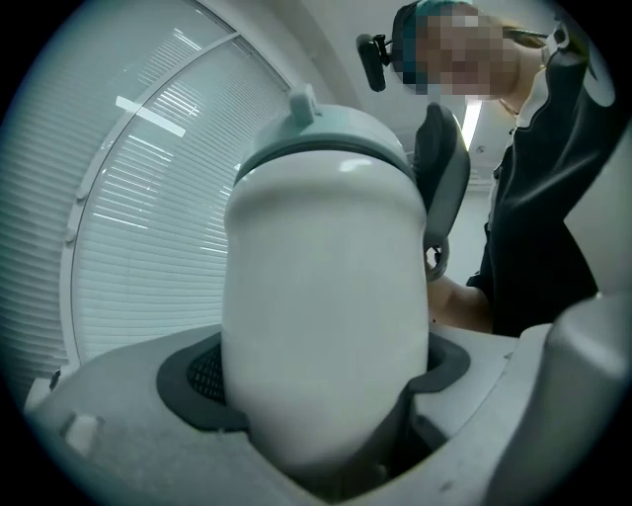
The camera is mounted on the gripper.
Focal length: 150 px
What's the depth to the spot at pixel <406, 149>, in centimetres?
About 218.5 centimetres.

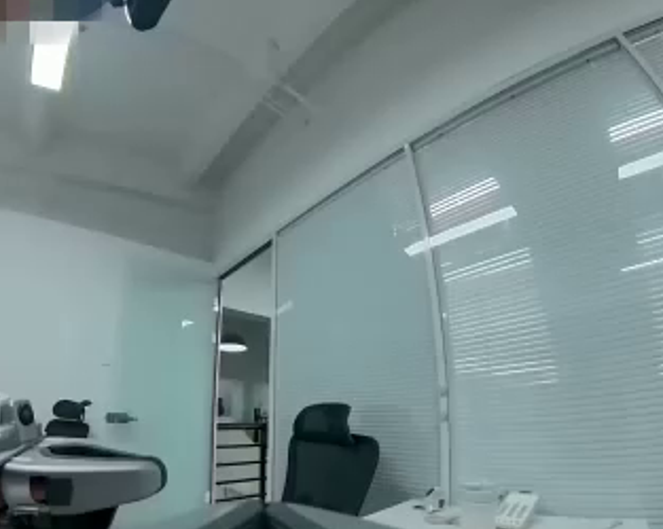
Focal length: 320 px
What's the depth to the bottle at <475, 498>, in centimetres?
About 55.2 centimetres.

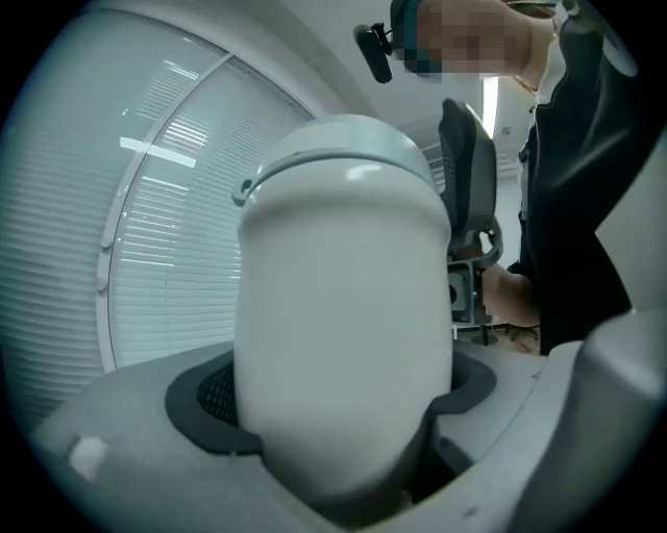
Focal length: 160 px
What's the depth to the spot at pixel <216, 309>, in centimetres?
About 39.1 centimetres.

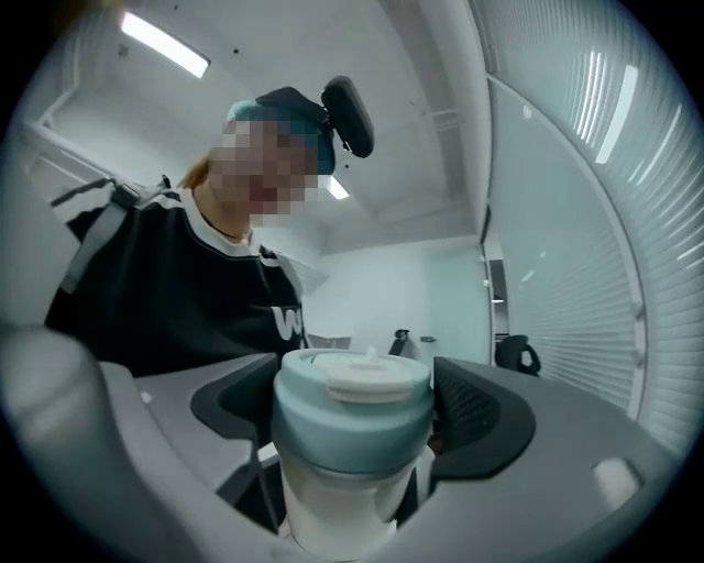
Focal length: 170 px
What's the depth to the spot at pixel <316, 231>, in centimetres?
About 355.8 centimetres.

